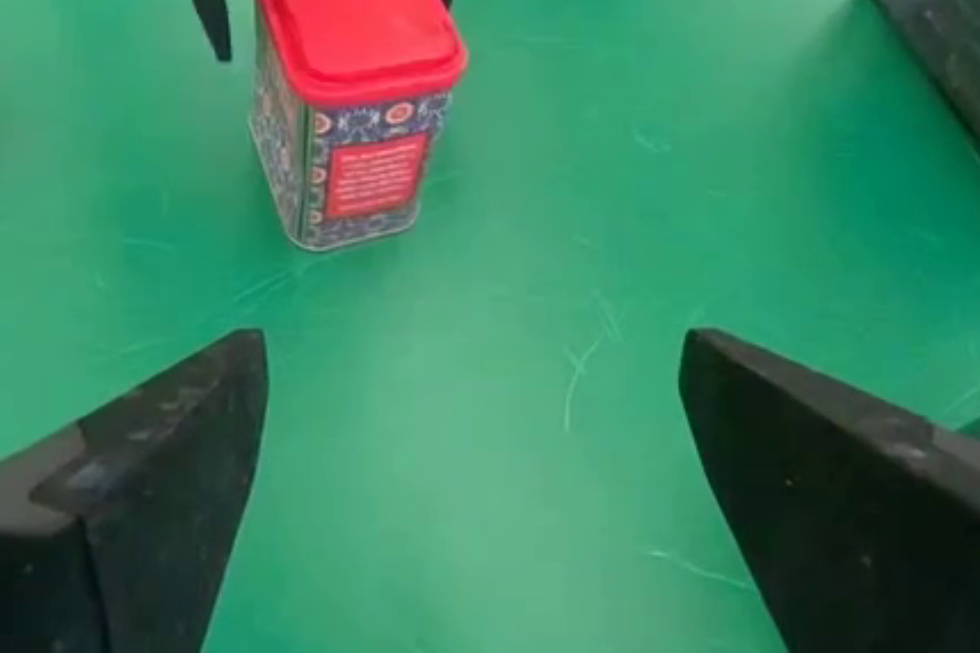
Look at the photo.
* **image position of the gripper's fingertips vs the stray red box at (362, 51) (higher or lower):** lower
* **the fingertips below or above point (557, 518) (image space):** above
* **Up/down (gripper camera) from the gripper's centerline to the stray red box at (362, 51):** up
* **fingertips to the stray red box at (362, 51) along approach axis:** 0.089 meters
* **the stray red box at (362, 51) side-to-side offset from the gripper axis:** 0.024 meters to the left
